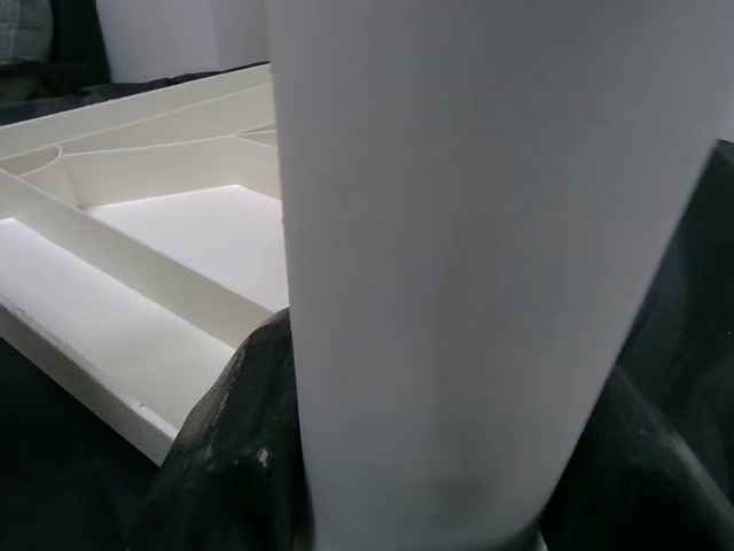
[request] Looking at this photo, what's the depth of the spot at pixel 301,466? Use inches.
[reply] 2.4 inches.
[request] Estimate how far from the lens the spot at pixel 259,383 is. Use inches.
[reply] 2.4 inches.
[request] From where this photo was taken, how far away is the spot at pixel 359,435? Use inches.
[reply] 2.2 inches.
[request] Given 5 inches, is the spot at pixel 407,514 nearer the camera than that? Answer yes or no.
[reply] Yes.
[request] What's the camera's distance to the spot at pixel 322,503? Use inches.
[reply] 2.4 inches.
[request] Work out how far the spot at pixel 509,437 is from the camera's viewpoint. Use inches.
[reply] 2.1 inches.
